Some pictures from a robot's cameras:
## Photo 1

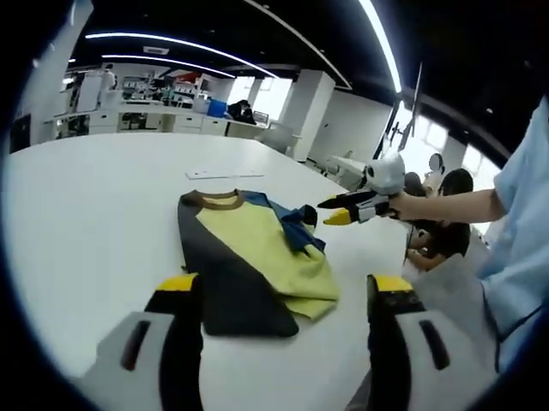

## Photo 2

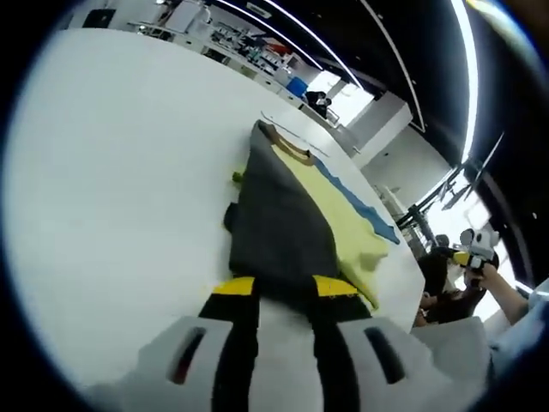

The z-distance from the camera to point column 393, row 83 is 313.1 centimeters.
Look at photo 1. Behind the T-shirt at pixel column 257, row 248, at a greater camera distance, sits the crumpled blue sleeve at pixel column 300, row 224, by 5.8 centimeters.
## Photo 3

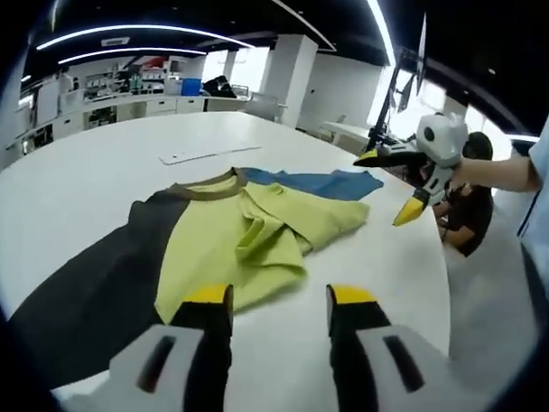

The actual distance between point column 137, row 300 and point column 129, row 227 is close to 9.8 centimeters.
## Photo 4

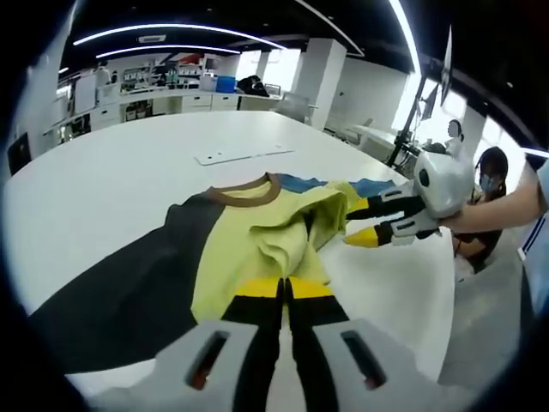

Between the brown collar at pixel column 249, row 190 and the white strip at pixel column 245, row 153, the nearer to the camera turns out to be the brown collar.
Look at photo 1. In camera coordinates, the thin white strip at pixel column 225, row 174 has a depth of 55.4 centimeters.
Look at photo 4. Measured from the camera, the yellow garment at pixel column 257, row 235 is 22.1 centimeters away.
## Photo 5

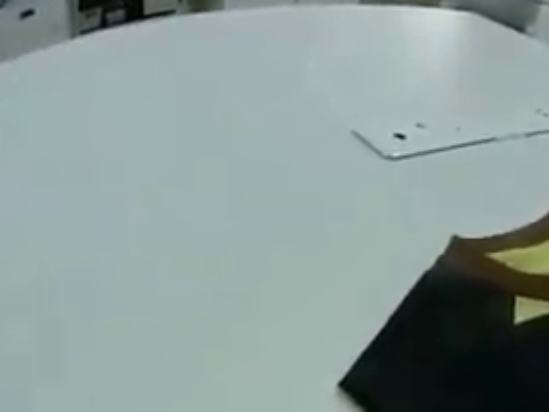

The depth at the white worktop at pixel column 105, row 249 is 24.3 centimeters.
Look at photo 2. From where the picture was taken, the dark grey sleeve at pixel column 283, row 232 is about 14.7 centimeters away.
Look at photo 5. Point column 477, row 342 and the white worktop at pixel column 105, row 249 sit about 21.3 centimeters from each other.
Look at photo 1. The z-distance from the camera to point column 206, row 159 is 62.1 centimeters.
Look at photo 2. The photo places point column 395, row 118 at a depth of 348.7 centimeters.
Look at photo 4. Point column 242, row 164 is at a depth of 39.6 centimeters.
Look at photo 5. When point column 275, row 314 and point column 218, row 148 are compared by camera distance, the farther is point column 218, row 148.
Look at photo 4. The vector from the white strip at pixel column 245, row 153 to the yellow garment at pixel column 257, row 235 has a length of 28.4 centimeters.
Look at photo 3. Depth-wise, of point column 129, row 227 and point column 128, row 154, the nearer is point column 129, row 227.
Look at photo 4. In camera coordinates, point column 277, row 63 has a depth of 453.2 centimeters.
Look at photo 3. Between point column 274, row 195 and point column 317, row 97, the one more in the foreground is point column 274, row 195.
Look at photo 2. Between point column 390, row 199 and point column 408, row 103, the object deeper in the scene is point column 408, row 103.
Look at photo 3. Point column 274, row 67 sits 367.5 centimeters from the camera.
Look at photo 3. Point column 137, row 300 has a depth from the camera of 12.1 centimeters.
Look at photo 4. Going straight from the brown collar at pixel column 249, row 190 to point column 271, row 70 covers 613.6 centimeters.
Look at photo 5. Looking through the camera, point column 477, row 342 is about 17.6 centimeters away.
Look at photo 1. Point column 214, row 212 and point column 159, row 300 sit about 30.5 centimeters from each other.
